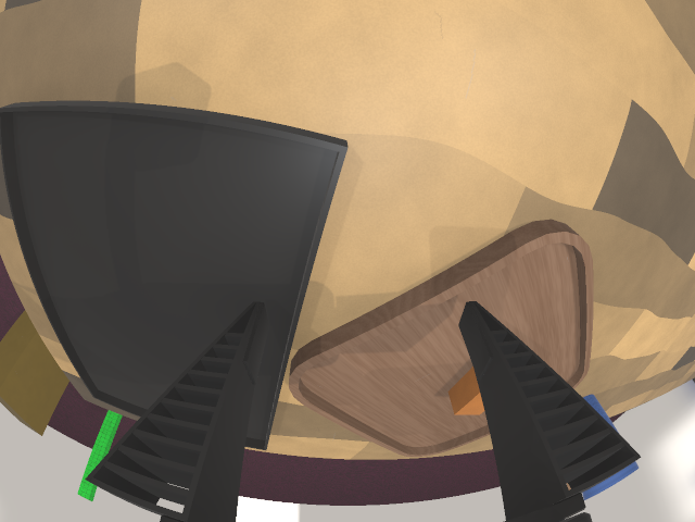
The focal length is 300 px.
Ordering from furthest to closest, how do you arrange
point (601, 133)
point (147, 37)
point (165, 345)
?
1. point (165, 345)
2. point (601, 133)
3. point (147, 37)

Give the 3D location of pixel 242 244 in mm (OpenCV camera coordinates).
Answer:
(-42, -7, 114)

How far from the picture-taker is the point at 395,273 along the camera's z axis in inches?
5.06

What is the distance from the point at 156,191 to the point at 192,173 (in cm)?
1.9

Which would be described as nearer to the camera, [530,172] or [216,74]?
[216,74]

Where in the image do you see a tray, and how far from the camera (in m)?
(431, 349), 0.155 m

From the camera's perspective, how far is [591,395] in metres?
0.24

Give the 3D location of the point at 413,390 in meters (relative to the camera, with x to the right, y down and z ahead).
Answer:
(0.043, 0.085, 0.179)

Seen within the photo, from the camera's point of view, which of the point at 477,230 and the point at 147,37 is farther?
the point at 477,230

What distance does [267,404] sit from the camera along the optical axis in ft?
0.60

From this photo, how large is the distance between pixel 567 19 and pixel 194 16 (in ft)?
0.45

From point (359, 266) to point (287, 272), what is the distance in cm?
3.1

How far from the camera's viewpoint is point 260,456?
1.92m

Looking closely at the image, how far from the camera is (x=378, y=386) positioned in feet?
0.57

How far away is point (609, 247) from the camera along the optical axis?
125mm

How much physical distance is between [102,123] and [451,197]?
143 millimetres

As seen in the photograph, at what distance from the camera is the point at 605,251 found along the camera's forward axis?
0.13 m

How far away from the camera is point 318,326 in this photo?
145mm
